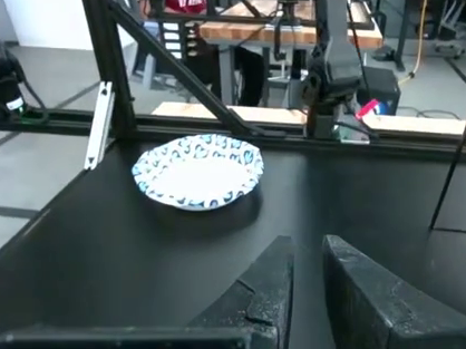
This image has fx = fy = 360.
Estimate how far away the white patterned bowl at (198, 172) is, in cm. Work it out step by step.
True span ≈ 17.7 cm
Edge pixels: (139, 188), (261, 157)
Span in pixels = sqrt((261 - 139)^2 + (188 - 157)^2) = 126 px
Depth = focal length * true span / span in pixels = 360 * 17.7 / 126 = 50.6 cm
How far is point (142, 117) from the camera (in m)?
0.69
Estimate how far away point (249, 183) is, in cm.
48.0
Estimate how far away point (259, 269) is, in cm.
8.2
